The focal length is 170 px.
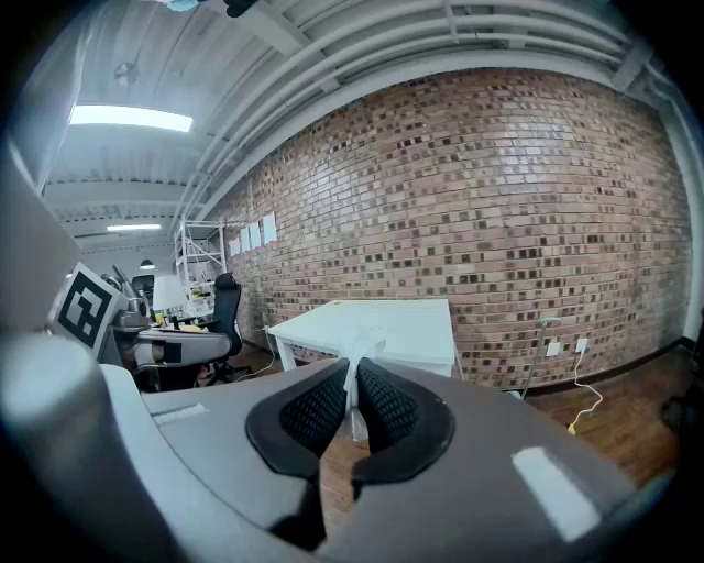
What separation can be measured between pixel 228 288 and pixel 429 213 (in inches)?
73.88

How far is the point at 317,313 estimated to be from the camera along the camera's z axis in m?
0.95

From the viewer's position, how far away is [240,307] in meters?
2.12

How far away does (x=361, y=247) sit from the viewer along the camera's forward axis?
1.13 m

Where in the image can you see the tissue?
(353, 375)

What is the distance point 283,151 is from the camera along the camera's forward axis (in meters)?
1.38

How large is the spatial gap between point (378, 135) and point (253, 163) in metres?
1.63

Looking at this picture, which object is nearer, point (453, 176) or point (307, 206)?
point (453, 176)

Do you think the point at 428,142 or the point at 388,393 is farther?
the point at 428,142

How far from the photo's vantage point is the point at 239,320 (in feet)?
7.25

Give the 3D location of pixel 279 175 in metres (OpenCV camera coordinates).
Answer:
(-0.750, -1.025, 1.435)

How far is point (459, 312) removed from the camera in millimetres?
884

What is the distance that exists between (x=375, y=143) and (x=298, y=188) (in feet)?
2.48

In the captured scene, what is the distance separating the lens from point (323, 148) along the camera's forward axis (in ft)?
3.83

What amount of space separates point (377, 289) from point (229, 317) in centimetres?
140.3

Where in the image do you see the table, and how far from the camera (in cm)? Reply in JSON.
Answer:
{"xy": [385, 326], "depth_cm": 66.2}

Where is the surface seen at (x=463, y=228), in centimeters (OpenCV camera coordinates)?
(62.2, -27.7, 82.1)

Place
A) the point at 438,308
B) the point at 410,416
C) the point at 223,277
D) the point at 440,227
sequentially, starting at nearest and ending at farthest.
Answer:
the point at 410,416 < the point at 438,308 < the point at 440,227 < the point at 223,277

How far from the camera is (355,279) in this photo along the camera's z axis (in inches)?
46.62
